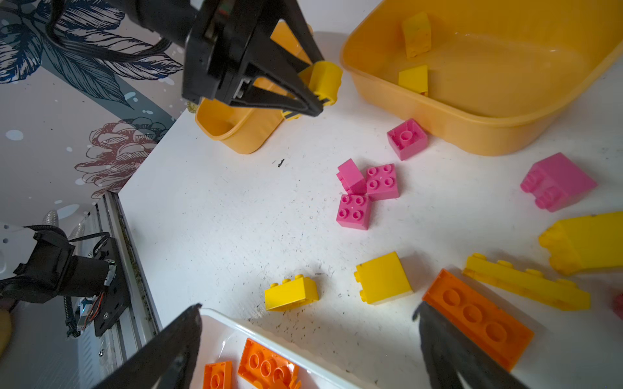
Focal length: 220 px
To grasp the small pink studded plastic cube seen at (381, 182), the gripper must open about 31mm.
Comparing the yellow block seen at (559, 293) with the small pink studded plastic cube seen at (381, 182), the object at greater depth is the small pink studded plastic cube.
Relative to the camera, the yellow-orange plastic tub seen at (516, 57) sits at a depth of 246mm.
